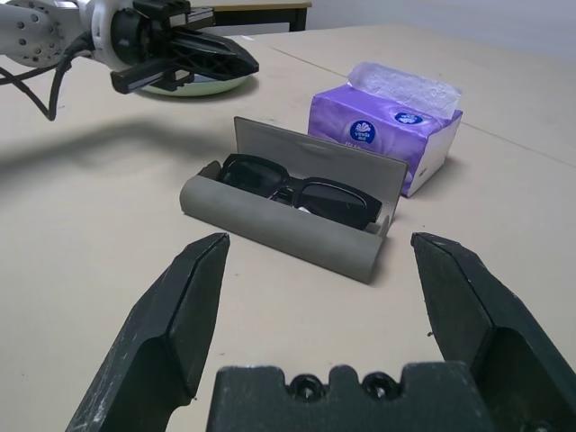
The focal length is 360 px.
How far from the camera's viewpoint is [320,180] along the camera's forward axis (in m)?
0.289

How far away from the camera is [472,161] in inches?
16.38

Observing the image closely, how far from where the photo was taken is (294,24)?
4.908 feet

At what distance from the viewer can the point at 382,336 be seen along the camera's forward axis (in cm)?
21.3

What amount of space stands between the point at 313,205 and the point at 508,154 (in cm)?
31.4

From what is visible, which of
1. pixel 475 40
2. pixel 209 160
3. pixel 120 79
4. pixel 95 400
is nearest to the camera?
pixel 95 400

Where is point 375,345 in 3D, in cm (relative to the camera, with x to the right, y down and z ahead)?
(5.4, 7.6, 20.8)

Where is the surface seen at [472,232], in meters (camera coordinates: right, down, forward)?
(0.163, 0.015, 0.305)

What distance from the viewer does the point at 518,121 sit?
539 millimetres

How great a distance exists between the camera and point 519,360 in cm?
7.3

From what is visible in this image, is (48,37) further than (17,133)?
No

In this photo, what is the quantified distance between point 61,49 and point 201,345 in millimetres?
308

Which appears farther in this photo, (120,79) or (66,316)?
(120,79)

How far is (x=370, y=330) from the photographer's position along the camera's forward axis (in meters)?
0.215

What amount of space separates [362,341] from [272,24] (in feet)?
5.291

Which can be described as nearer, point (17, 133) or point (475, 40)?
point (17, 133)

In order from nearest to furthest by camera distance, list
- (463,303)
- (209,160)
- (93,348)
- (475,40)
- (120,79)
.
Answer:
(463,303) < (93,348) < (120,79) < (209,160) < (475,40)

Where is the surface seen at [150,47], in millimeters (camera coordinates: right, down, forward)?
(-106, -134, 280)

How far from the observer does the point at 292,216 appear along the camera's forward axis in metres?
0.256

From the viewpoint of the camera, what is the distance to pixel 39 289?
0.704ft

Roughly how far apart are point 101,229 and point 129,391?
0.222m

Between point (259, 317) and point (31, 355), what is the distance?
12.2cm

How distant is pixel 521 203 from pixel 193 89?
0.401 meters
